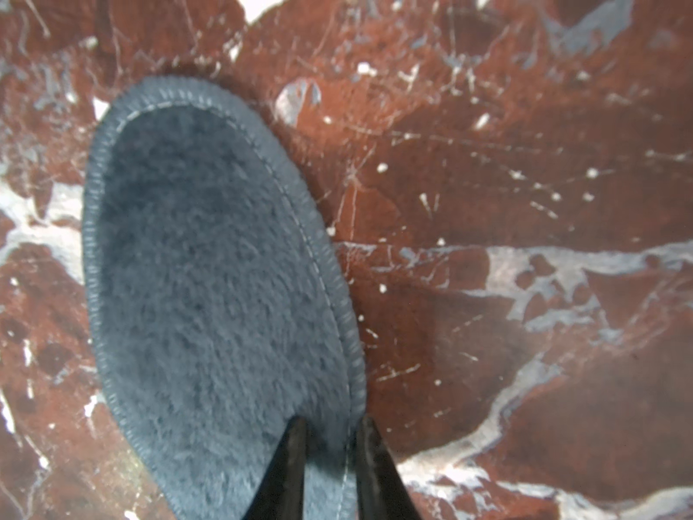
The camera is separated from the dark grey felt insole located at <210, 270> by 8.2 centimetres.
The camera is separated from the surface at <387, 191> by 7.9 centimetres.
The camera is separated from the surface at <420, 265> by 8.3 centimetres.
The camera is separated from the surface at <323, 386> by 8.5 centimetres.
The camera is separated from the surface at <607, 361> by 8.8 centimetres.
The camera is separated from the surface at <17, 423> by 10.2 centimetres.
From the lens, the surface at <283, 287> is about 8.0 centimetres away.
